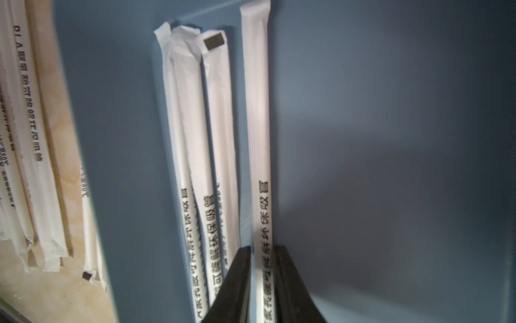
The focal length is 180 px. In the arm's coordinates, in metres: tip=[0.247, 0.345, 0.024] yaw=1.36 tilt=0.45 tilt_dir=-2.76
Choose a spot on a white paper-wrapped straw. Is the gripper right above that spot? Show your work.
White paper-wrapped straw: pixel (255, 125)
Where the gripper would land: (263, 253)
Error right in the image ≈ -0.004 m
Error up in the image ≈ 0.067 m
Image right, in the arm's axes = (cos(yaw), sin(yaw)) = (cos(1.36), sin(1.36)) = (0.209, 0.978)
Image up, in the arm's axes = (-sin(yaw), cos(yaw)) = (-0.978, 0.209)
Move = error right * image right + error up * image up = -0.004 * (0.209, 0.978) + 0.067 * (-0.978, 0.209) = (-0.066, 0.010) m
Goal = tip + move = (0.247, 0.345) + (-0.066, 0.010) = (0.181, 0.355) m
Distance to move = sqrt((-0.066)^2 + 0.010^2) = 0.067 m
Lined up (within 0.02 m)? 0.067 >= 0.02, so no
